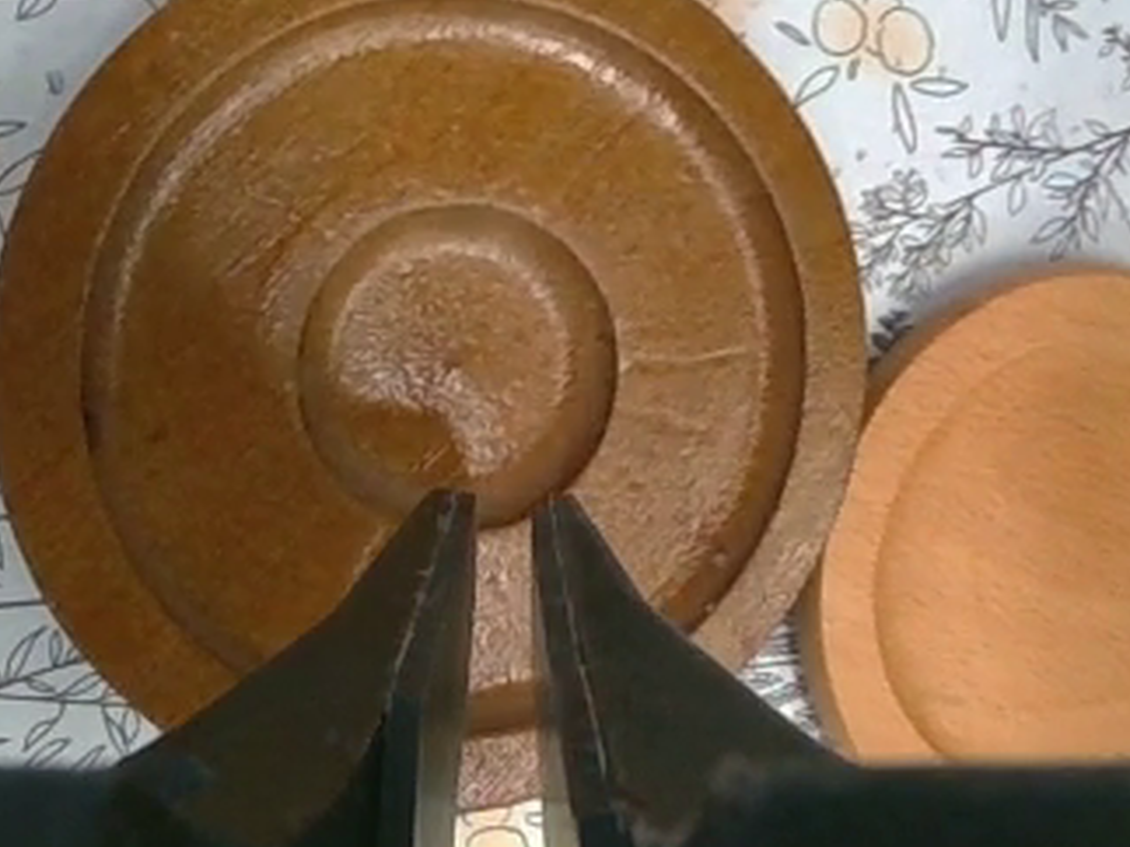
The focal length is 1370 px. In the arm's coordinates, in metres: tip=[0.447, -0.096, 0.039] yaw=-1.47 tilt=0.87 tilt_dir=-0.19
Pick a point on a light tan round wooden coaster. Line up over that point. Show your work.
Light tan round wooden coaster: pixel (1068, 561)
Going straight down, the gripper lands at: (446, 494)
Offset right in the picture ≈ 0.094 m
Offset up in the picture ≈ -0.015 m
Picture right, in the arm's axes = (cos(yaw), sin(yaw)) = (cos(-1.47), sin(-1.47)) = (0.101, -0.995)
Picture up, in the arm's axes = (-sin(yaw), cos(yaw)) = (0.995, 0.101)
Move = offset right × picture right + offset up × picture up = 0.094 × (0.101, -0.995) + (-0.015) × (0.995, 0.101) = (-0.005, -0.095) m
Goal = tip + move = (0.447, -0.096) + (-0.005, -0.095) = (0.442, -0.191) m
Length of the move = √((-0.005)² + (-0.095)²) = 0.095 m
Lined up before moving (within 0.02 m)? 0.095 ≥ 0.02, so no
